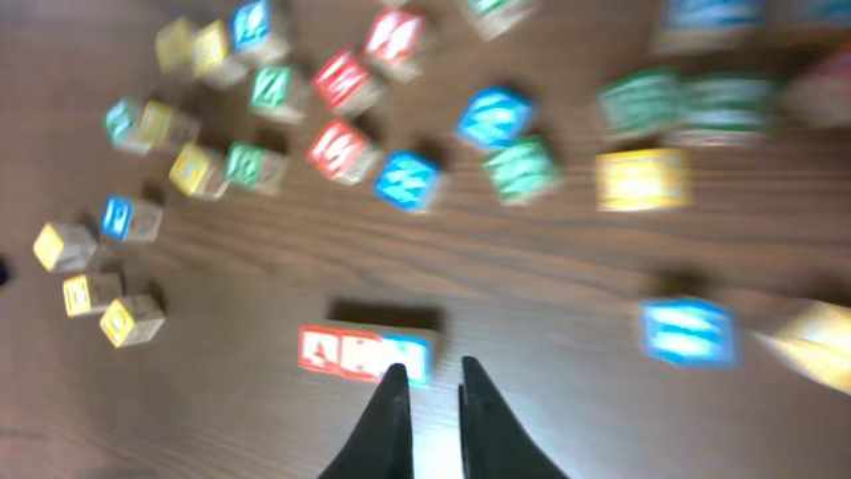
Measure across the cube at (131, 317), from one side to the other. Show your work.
Physical span ~ 4.2 cm
Opposite edges: (127, 296), (137, 344)
Span in pixels = sqrt((137 - 127)**2 + (344 - 296)**2) = 49 px
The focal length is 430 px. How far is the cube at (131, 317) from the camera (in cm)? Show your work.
Distance from the camera = focal length * physical span / span in pixels = 430 * 4.2 / 49 = 36.9 cm
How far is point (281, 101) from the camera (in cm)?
31.0
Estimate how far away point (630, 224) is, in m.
0.26
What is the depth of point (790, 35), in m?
0.24
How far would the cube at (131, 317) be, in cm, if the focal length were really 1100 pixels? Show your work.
Distance from the camera = focal length * physical span / span in pixels = 1100 * 4.2 / 49 = 94.3 cm
